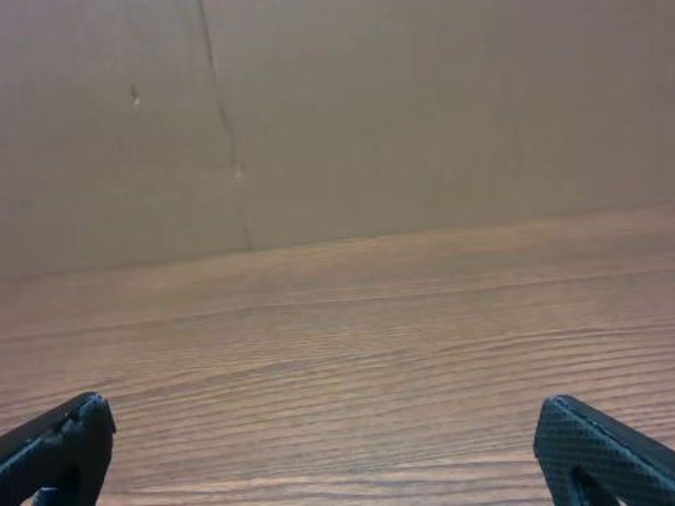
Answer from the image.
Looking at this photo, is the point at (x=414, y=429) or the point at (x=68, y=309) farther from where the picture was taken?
the point at (x=68, y=309)

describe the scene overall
The wrist camera looks across an empty wood-grain surface that meets a plain brownish-grey panel with a crack or crease running down it. Dark textured gripper fingers poke in at the bottom left and right, with nothing between them.

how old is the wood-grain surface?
Can't tell its age from a photo.

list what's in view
A wood-grain surface, a plain brownish-grey panel behind it, and two dark gripper fingers at the lower corners.

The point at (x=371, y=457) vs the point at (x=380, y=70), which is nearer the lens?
the point at (x=371, y=457)

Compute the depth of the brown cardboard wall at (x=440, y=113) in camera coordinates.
0.567 m

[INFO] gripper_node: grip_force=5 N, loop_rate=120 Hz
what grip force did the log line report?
5 N

